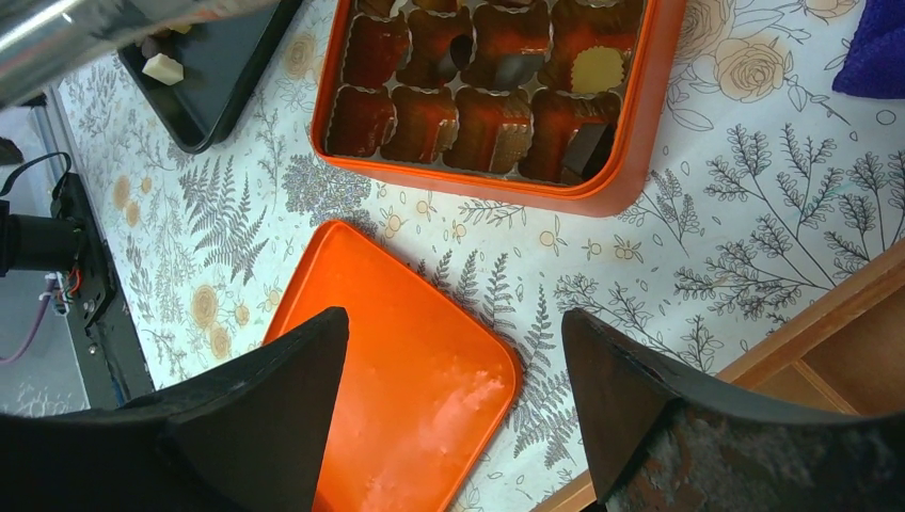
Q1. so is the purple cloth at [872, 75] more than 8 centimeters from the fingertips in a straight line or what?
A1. Yep

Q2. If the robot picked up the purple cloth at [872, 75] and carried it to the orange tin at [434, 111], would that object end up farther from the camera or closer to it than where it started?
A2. Farther

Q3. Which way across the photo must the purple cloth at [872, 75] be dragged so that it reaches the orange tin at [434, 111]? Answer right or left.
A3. Left

